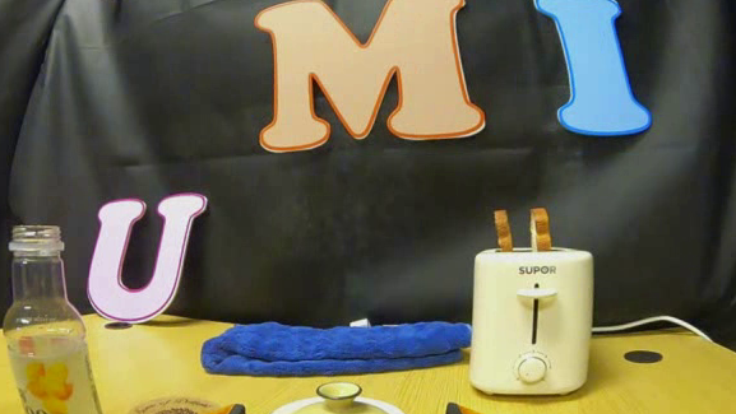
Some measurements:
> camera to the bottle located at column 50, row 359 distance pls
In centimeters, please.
19.4
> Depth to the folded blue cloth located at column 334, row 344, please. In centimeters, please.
50.8
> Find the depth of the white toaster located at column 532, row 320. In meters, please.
0.369
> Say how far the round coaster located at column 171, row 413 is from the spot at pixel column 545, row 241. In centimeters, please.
46.1
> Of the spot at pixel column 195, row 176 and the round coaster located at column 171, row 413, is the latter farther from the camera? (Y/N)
N
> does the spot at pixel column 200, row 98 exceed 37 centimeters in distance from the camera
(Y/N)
Y
